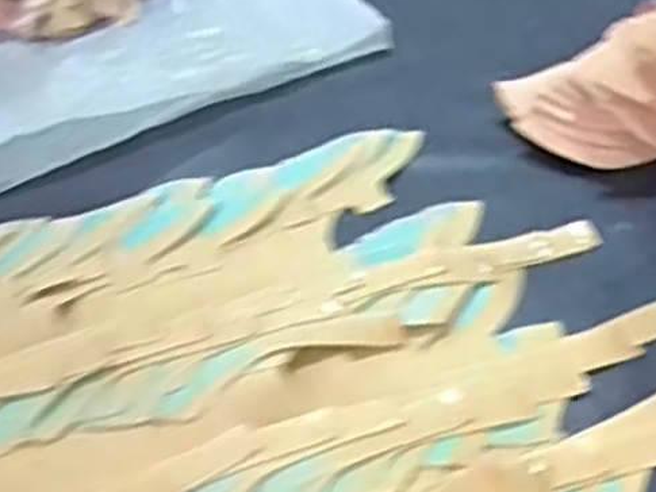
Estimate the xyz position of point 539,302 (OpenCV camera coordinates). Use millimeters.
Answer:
(100, 27, 450)

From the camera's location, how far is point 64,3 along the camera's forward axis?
716 millimetres

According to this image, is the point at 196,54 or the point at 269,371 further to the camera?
the point at 196,54

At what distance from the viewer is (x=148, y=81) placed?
64.6 centimetres

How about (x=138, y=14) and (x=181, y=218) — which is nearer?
(x=181, y=218)

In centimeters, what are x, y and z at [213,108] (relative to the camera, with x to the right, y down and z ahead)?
(-7.1, -8.5, 61.9)

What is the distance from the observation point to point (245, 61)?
2.123ft

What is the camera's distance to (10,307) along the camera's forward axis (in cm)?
48.4

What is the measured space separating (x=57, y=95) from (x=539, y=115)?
1.000 feet

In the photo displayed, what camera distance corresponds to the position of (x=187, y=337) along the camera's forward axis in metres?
0.449

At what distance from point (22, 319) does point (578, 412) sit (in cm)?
26.5

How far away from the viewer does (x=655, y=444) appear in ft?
1.237

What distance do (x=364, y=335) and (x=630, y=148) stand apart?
193mm

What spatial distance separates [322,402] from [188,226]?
6.10 inches

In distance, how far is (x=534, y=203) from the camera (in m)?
0.513

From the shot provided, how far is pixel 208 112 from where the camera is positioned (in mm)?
619

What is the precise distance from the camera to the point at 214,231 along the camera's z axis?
517 mm

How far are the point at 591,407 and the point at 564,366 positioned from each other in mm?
25

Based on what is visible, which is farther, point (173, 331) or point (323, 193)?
point (323, 193)

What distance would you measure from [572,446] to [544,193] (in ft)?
0.591

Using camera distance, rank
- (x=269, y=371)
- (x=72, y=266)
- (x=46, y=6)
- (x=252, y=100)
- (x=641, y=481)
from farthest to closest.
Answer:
(x=46, y=6) > (x=252, y=100) > (x=72, y=266) > (x=269, y=371) > (x=641, y=481)

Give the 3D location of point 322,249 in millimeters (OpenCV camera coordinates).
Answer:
(-2, 2, 496)

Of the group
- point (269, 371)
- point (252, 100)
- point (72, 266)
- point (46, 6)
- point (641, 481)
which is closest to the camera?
point (641, 481)
